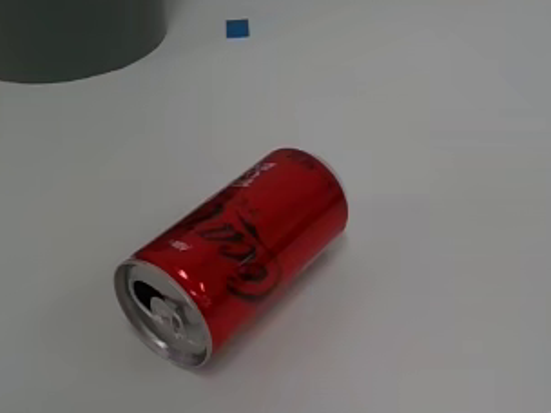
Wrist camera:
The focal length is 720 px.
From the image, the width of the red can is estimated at 49 mm.
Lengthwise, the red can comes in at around 111 mm.
